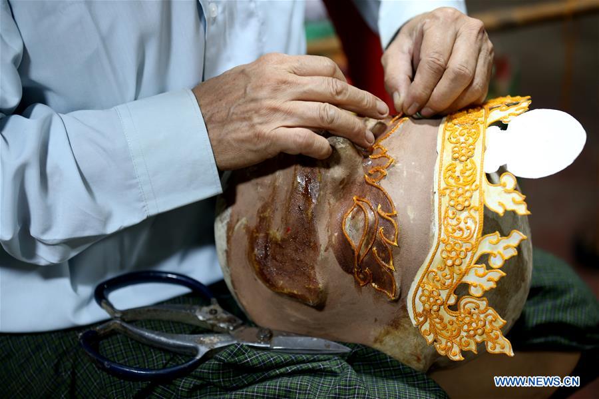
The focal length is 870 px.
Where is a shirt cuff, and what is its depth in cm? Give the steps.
Position in the image: (170, 150)
Edge pixels: (154, 96), (186, 204)
Apparent size = sqrt((186 - 154)^2 + (204 - 96)^2) = 113 px
Actual size ≈ 10.0 cm
Distance from the camera = focal length * actual size / apparent size = 870 * 10.0 / 113 = 77.0 cm
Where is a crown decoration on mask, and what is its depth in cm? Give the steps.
Position in the image: (467, 236)
Edge pixels: (453, 358), (483, 104)
Apparent size = sqrt((483 - 453)^2 + (358 - 104)^2) = 256 px
Actual size ≈ 20.8 cm
Distance from the camera = focal length * actual size / apparent size = 870 * 20.8 / 256 = 70.7 cm
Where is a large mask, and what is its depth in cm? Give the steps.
Position in the image: (393, 236)
Edge pixels: (225, 273), (577, 153)
Apparent size = sqrt((577 - 225)^2 + (273 - 153)^2) = 372 px
Actual size ≈ 31.8 cm
Distance from the camera = focal length * actual size / apparent size = 870 * 31.8 / 372 = 74.4 cm
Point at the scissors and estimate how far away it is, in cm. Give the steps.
Position in the image: (185, 342)
Edge pixels: (83, 332), (349, 348)
Apparent size = sqrt((349 - 83)^2 + (348 - 332)^2) = 266 px
Actual size ≈ 24.6 cm
Distance from the camera = focal length * actual size / apparent size = 870 * 24.6 / 266 = 80.5 cm
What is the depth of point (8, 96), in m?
0.743
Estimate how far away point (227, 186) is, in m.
0.816
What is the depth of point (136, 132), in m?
0.761
